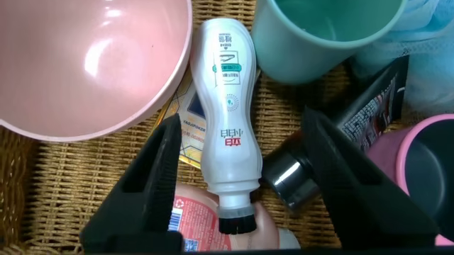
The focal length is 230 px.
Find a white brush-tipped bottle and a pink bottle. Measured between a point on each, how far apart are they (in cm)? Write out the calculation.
White brush-tipped bottle: pixel (225, 106), depth ≈ 15.2 cm
Pink bottle: pixel (206, 223), depth ≈ 16.8 cm
Difference across the image ≈ 8.6 cm
Depth difference = 16.8 − 15.2 = 1.6 cm
Distance = √(difference across the image² + depth difference²) = √(8.6² + 1.6²) = 8.7 cm
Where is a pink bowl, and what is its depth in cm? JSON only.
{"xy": [85, 64], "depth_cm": 18.3}
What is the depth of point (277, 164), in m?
0.159
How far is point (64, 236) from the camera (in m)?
0.188
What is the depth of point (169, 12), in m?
0.164
